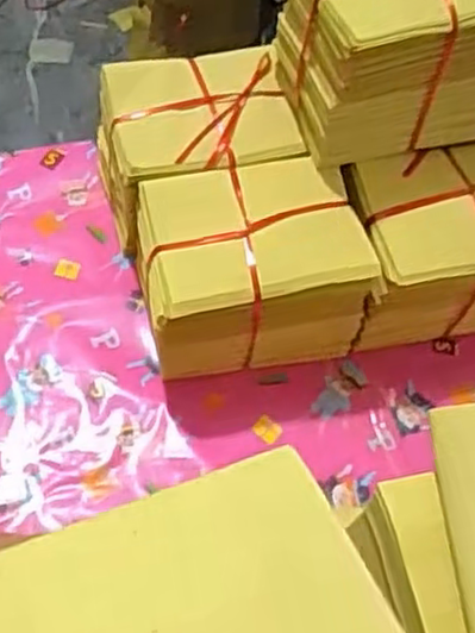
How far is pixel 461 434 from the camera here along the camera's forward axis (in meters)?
0.47

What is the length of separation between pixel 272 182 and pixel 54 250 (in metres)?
0.22

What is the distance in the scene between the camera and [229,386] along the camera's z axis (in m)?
0.71

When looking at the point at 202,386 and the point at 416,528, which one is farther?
the point at 202,386

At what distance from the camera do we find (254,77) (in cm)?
66.7

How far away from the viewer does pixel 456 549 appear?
45.6 cm

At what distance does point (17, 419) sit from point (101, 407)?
0.07 m

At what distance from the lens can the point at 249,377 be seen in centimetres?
70.7

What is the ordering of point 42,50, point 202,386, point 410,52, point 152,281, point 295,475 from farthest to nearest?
1. point 42,50
2. point 202,386
3. point 152,281
4. point 410,52
5. point 295,475

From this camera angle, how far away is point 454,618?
44.4 centimetres

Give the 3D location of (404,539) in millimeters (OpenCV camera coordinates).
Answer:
(88, 117, 464)

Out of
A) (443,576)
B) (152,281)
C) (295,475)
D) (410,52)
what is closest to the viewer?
(295,475)

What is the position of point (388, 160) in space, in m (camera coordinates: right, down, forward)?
(0.120, -0.124, 0.649)

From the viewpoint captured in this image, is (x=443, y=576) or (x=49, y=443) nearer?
(x=443, y=576)

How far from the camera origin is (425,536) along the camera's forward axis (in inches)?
18.15

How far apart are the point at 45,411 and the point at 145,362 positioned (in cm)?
9.2

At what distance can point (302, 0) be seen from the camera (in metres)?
0.57

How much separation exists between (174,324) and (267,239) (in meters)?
0.09

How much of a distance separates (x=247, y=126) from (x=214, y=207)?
0.08 m

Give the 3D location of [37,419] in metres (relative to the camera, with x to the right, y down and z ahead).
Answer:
(-0.163, 0.083, 0.673)

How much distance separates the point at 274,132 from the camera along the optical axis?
66.3cm

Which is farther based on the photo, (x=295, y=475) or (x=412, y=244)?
(x=412, y=244)

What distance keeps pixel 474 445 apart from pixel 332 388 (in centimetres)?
24.7
